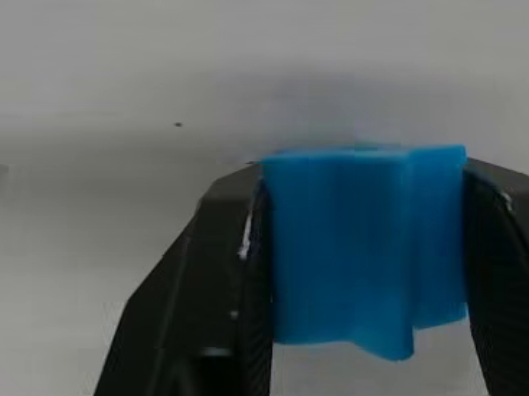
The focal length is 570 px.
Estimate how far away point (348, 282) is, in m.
0.08
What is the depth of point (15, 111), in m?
0.10
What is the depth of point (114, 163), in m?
0.10
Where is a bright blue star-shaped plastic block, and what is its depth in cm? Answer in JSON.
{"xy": [369, 244], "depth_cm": 8.2}
